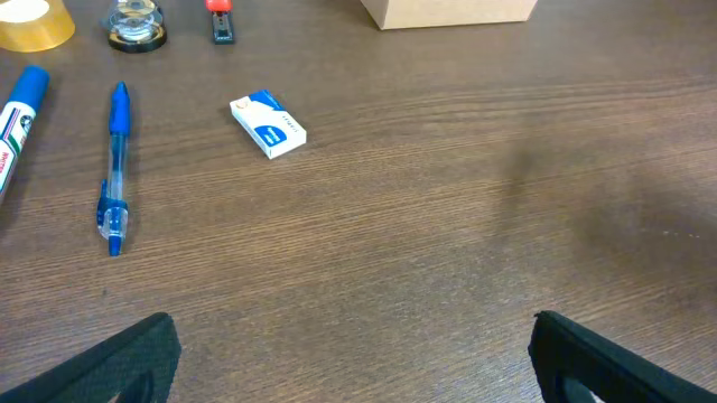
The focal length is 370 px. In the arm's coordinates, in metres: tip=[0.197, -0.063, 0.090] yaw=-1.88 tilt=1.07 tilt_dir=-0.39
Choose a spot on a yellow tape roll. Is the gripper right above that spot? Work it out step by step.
Yellow tape roll: at (36, 20)
Where the gripper would land: (325, 389)
Offset right in the image ~ -0.237 m
Offset up in the image ~ 0.242 m
Image right, in the arm's axes = (cos(yaw), sin(yaw)) = (cos(-1.88), sin(-1.88)) = (-0.304, -0.953)
Image up, in the arm's axes = (-sin(yaw), cos(yaw)) = (0.953, -0.304)
Move = offset right * image right + offset up * image up = -0.237 * (-0.304, -0.953) + 0.242 * (0.953, -0.304) = (0.303, 0.152) m
Target = tip + move = (0.197, -0.063) + (0.303, 0.152) = (0.500, 0.089) m
Distance to move = sqrt(0.303**2 + 0.152**2) = 0.339 m
Lined up (within 0.02 m)? 0.339 >= 0.02, so no
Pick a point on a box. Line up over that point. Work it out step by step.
Box: at (275, 129)
Where the gripper would land: (325, 389)
Offset right in the image ~ -0.045 m
Offset up in the image ~ 0.159 m
Image right, in the arm's axes = (cos(yaw), sin(yaw)) = (cos(-1.88), sin(-1.88)) = (-0.304, -0.953)
Image up, in the arm's axes = (-sin(yaw), cos(yaw)) = (0.953, -0.304)
Move = offset right * image right + offset up * image up = -0.045 * (-0.304, -0.953) + 0.159 * (0.953, -0.304) = (0.165, -0.005) m
Target = tip + move = (0.197, -0.063) + (0.165, -0.005) = (0.362, -0.068) m
Distance to move = sqrt(0.165**2 + (-0.005)**2) = 0.165 m
Lined up before the move (within 0.02 m)? 0.165 >= 0.02, so no
